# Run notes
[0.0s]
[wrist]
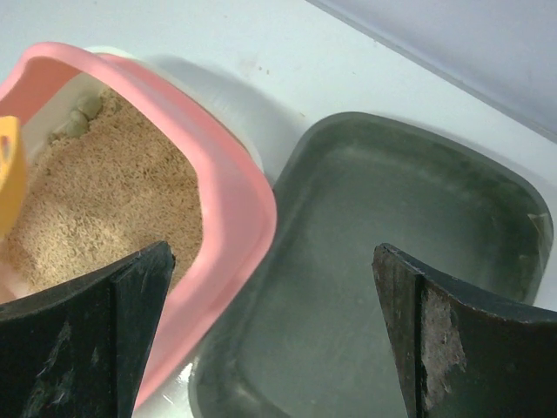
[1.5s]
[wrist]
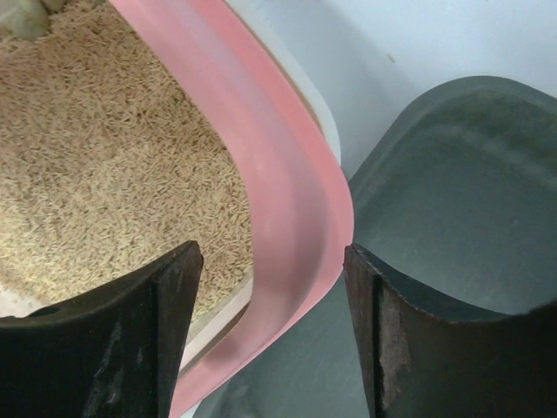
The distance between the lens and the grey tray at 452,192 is 265 mm.
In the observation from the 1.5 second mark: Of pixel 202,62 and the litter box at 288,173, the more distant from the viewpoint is the litter box at 288,173.
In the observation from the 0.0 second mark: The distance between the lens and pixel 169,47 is 445 mm.
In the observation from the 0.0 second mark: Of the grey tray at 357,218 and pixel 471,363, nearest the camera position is pixel 471,363.
